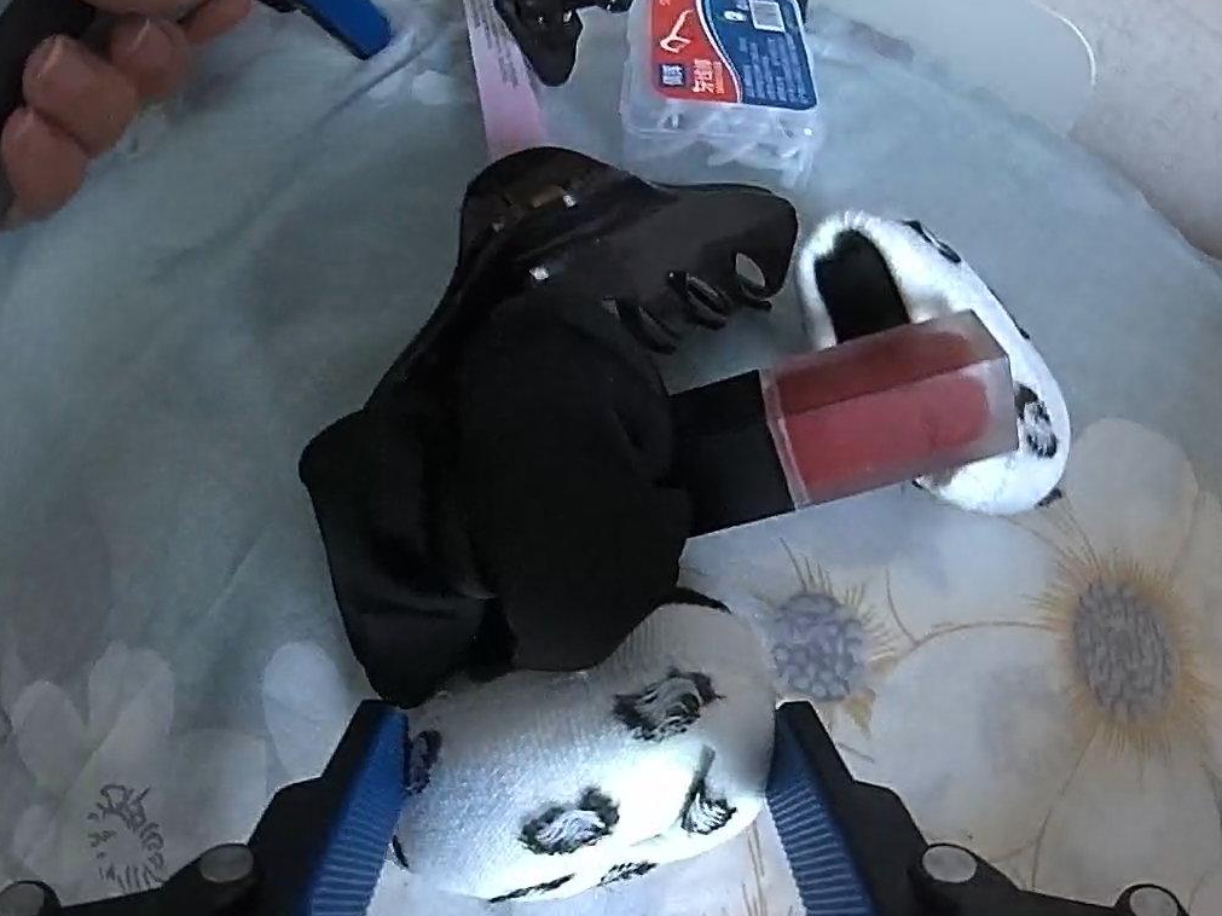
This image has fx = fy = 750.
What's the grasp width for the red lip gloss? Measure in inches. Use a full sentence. Width-wise, the red lip gloss comes in at 1.0in.
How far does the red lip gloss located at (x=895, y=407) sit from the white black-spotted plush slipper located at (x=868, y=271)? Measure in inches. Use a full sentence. The segment joining the white black-spotted plush slipper located at (x=868, y=271) and the red lip gloss located at (x=895, y=407) has a length of 1.2in.
